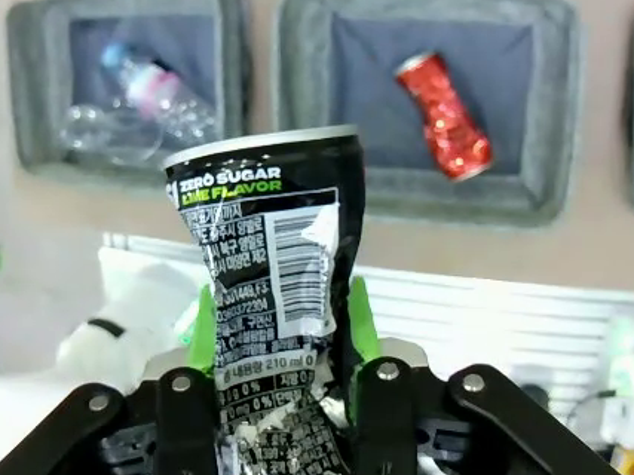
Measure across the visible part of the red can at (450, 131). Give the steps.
Real size ≈ 12.6 cm
Endpoints: (410, 58), (474, 174)
Apparent size = √((474 - 410)² + (174 - 58)²) = 132 px
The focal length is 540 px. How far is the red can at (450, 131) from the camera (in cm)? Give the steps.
Depth = focal length × real size / apparent size = 540 × 12.6 / 132 = 51.5 cm
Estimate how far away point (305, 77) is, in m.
0.562
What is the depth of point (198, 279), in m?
0.853
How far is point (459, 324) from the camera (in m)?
0.741
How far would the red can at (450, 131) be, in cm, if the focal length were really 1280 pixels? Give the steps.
Depth = focal length × real size / apparent size = 1280 × 12.6 / 132 = 122.2 cm
